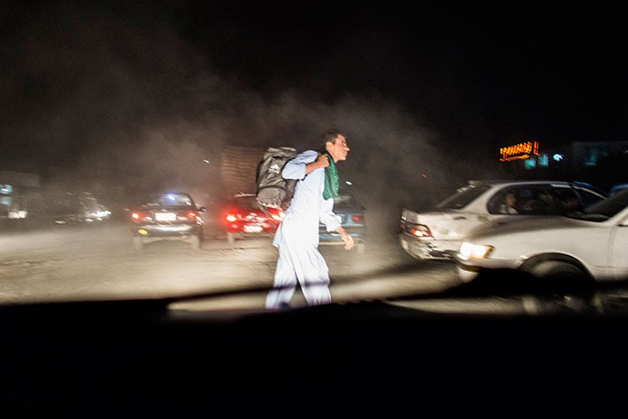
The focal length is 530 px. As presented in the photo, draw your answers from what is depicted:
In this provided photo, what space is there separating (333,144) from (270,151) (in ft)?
1.98

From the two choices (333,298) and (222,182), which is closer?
(333,298)

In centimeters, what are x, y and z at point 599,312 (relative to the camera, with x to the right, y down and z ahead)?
(270, 97, 505)

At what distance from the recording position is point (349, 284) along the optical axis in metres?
7.55

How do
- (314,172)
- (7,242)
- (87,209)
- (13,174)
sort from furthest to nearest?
(13,174) > (87,209) > (7,242) > (314,172)

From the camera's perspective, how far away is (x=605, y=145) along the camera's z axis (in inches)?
1432

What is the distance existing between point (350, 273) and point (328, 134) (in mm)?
4402

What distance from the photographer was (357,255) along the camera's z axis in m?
11.0

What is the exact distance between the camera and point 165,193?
13180mm

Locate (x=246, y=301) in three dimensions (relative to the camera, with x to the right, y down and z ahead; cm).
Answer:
(-79, 108, 630)

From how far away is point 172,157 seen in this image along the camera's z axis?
26750 mm

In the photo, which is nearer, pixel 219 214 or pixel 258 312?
pixel 258 312

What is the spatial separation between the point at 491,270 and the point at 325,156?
2.28 m

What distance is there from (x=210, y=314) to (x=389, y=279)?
3222 millimetres

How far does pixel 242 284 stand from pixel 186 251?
4636 mm

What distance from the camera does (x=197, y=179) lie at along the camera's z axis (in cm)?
2798

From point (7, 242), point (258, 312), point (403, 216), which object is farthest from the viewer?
point (7, 242)

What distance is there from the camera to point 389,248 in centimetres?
1246

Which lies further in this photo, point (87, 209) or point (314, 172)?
point (87, 209)

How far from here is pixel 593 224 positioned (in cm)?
523

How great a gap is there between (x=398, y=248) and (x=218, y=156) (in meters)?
12.4

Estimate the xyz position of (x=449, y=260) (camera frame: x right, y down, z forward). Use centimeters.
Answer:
(201, 75, 793)

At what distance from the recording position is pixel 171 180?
94.2 ft
